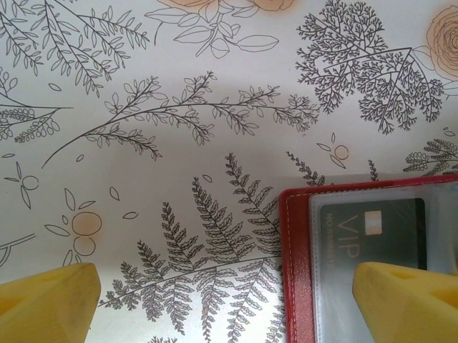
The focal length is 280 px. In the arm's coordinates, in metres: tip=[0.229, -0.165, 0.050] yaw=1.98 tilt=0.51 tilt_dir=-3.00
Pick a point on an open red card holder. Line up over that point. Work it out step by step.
Open red card holder: at (294, 286)
Going straight down, the gripper lands at: (224, 248)
Offset right in the image ≈ 0.033 m
Offset up in the image ≈ -0.017 m
Image right, in the arm's axes = (cos(yaw), sin(yaw)) = (cos(1.98), sin(1.98)) = (-0.398, 0.917)
Image up, in the arm's axes = (-sin(yaw), cos(yaw)) = (-0.917, -0.398)
Move = offset right × image right + offset up × image up = 0.033 × (-0.398, 0.917) + (-0.017) × (-0.917, -0.398) = (0.002, 0.037) m
New position = tip + move = (0.229, -0.165) + (0.002, 0.037) = (0.231, -0.128) m
Distance to move = √(0.002² + 0.037²) = 0.037 m
Lined up before moving (within 0.02 m)? 0.037 ≥ 0.02, so no
